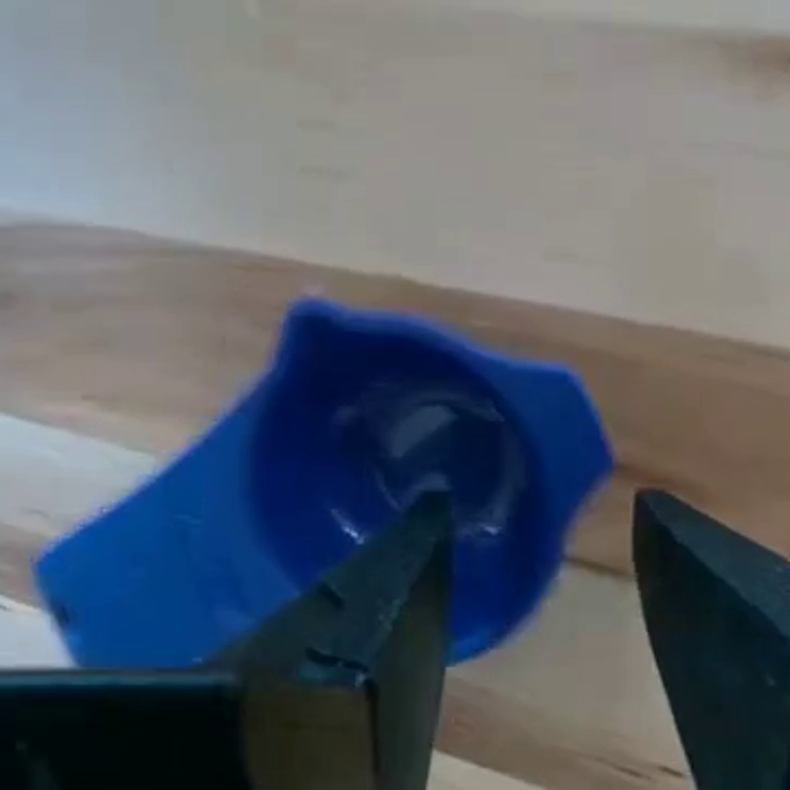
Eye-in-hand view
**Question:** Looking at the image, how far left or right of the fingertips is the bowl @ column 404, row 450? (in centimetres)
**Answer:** I'd say 2.4 centimetres left.

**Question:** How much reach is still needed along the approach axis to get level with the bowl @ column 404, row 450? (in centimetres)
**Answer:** Close to 1.6 centimetres.

